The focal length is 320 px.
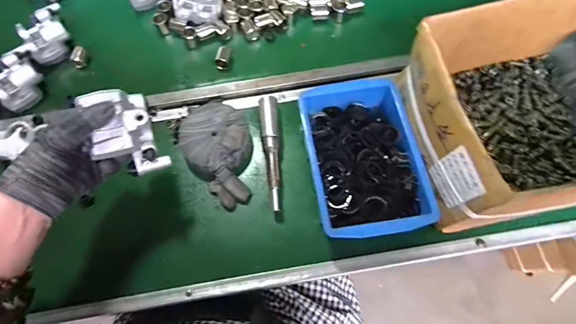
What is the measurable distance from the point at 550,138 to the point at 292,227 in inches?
14.16

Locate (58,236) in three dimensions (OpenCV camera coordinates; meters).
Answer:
(-0.312, 0.101, 0.424)

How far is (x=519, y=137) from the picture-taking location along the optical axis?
0.44m

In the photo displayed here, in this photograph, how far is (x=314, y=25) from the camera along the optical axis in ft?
1.86

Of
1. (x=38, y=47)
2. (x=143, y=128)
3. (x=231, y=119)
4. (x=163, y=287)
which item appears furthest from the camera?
(x=38, y=47)

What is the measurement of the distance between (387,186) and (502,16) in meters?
0.24

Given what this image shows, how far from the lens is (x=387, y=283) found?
1.12m

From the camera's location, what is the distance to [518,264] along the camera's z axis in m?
1.06

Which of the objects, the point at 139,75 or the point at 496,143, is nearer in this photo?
the point at 496,143

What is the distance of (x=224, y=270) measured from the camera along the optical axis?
1.381ft

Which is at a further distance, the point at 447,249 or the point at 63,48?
the point at 63,48

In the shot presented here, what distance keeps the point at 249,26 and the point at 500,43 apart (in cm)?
36.7

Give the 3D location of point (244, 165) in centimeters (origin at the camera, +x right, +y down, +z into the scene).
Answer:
(-6.5, 0.6, 47.3)

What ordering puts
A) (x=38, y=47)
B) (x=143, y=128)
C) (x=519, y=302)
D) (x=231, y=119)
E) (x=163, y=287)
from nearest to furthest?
(x=143, y=128), (x=163, y=287), (x=231, y=119), (x=38, y=47), (x=519, y=302)

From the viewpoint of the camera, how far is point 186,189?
45.4 cm

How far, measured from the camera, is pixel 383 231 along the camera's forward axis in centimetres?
38.3

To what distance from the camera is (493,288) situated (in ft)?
3.63

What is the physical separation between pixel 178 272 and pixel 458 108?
38.5cm

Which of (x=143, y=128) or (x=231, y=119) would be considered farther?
(x=231, y=119)

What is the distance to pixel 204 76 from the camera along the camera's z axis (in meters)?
0.53

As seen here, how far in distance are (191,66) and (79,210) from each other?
285mm

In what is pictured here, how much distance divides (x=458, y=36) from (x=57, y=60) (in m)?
0.61

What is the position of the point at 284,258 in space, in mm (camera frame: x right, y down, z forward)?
(-5, 124, 422)
